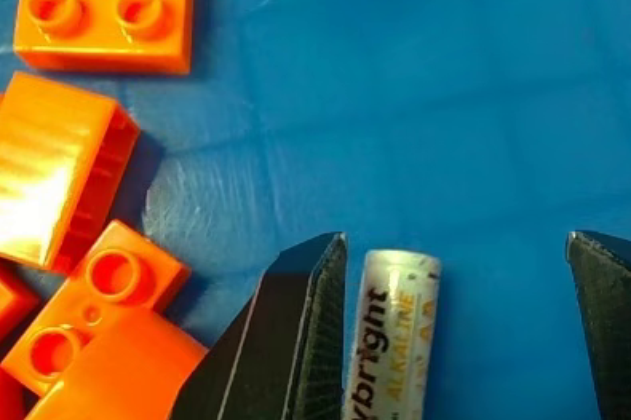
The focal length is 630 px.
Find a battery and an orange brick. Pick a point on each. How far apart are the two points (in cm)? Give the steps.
Battery: at (382, 409), depth: about 10.4 cm
Orange brick: at (31, 205), depth: about 10.1 cm
Offset in the image plane: about 6.6 cm
Depth offset = 10.4 - 10.1 = 0.3 cm
Straight-line distance = sqrt(offset in the image plane^2 + depth offset^2) = sqrt(6.6^2 + 0.3^2) = 6.6 cm
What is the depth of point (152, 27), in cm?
11.4
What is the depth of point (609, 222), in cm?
12.4
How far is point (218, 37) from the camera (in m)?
0.125
